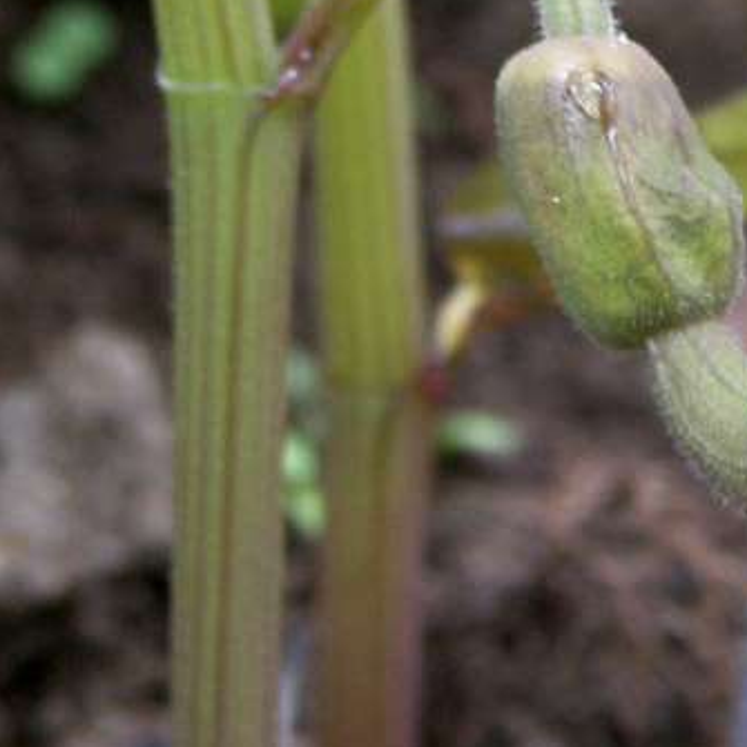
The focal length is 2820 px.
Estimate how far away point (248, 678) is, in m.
0.123
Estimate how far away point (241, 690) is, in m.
0.123
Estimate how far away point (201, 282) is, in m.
0.120
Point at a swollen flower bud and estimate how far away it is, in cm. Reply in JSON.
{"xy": [618, 190], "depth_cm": 10.5}
